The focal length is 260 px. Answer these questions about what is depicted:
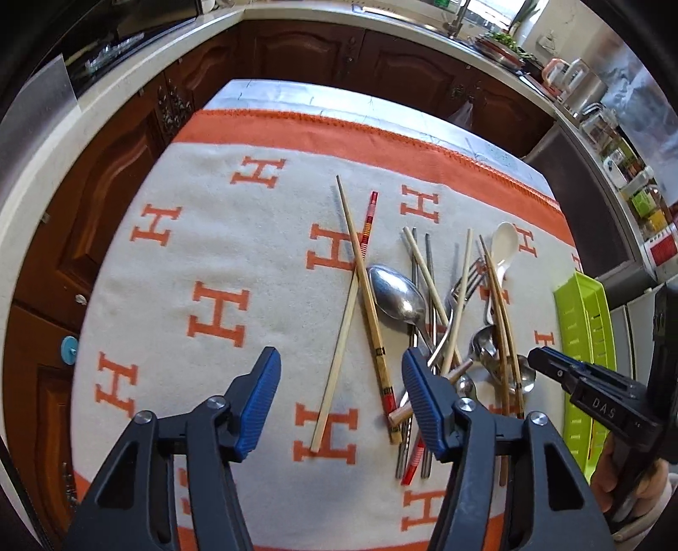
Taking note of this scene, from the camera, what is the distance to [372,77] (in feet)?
1.984

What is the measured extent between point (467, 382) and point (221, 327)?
200 mm

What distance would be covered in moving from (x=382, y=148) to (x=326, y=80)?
1.881 feet

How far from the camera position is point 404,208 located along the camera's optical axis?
25.7 cm

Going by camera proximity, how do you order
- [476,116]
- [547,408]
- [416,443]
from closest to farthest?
[416,443] → [547,408] → [476,116]

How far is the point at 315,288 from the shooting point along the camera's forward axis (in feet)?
0.678

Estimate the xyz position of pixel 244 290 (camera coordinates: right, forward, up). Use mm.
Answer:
(-73, 194, -2)

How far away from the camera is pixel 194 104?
401 mm

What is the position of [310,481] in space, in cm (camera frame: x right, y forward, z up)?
(-1.9, 15.1, -14.0)

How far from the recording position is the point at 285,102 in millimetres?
304

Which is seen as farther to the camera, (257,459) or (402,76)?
(402,76)

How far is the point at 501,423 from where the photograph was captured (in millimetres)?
68

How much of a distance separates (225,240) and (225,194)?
5.3 centimetres

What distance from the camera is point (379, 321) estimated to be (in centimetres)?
20.7

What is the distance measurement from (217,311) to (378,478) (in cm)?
17.8

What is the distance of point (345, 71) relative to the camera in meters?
0.585

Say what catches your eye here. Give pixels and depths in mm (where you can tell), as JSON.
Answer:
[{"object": "H-patterned cloth", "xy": [220, 271], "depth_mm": 196}, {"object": "green tray", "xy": [584, 318]}, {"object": "patterned chopstick", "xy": [373, 321], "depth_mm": 199}, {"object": "metal spoon", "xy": [395, 292], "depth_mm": 208}, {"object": "pale chopstick", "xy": [339, 351], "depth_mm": 191}]

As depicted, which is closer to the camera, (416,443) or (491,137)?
(416,443)
